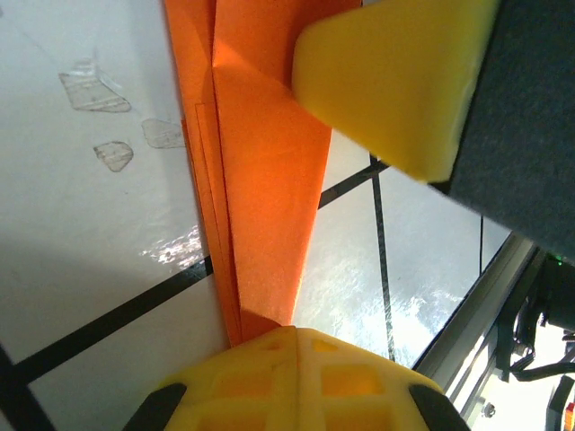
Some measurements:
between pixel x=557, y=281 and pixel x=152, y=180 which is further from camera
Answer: pixel x=557, y=281
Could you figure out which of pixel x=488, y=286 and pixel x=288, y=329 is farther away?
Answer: pixel x=488, y=286
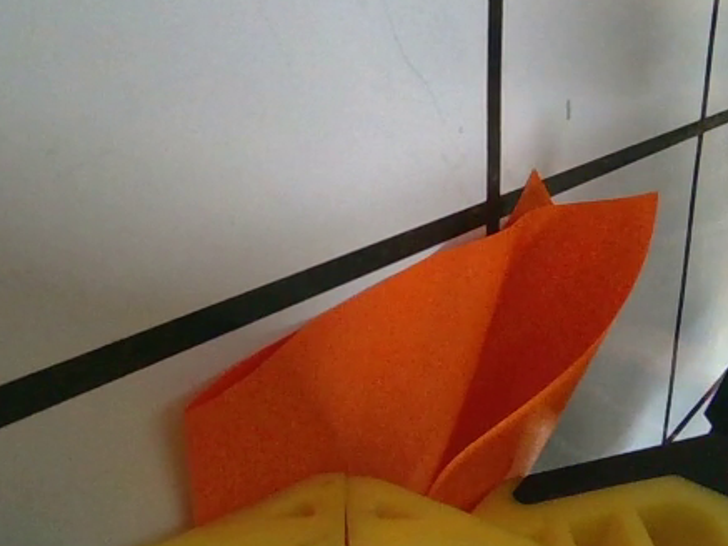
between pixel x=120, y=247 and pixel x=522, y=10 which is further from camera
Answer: pixel x=522, y=10
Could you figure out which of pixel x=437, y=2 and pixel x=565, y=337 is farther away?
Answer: pixel x=565, y=337
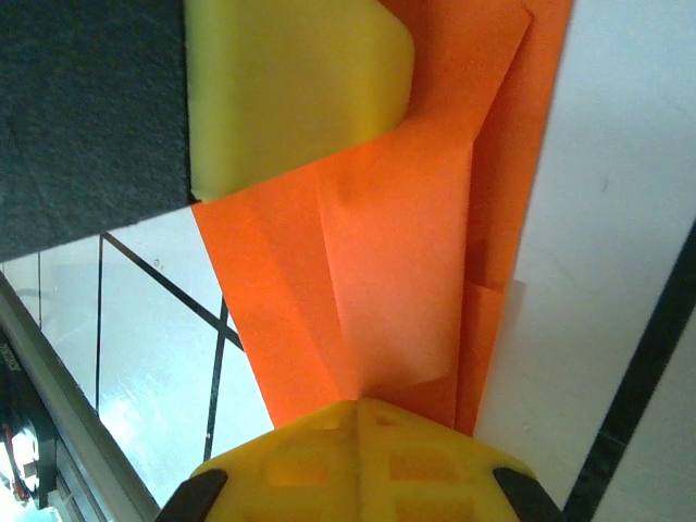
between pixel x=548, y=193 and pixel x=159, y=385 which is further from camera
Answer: pixel x=159, y=385
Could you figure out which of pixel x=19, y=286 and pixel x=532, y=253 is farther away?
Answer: pixel x=19, y=286
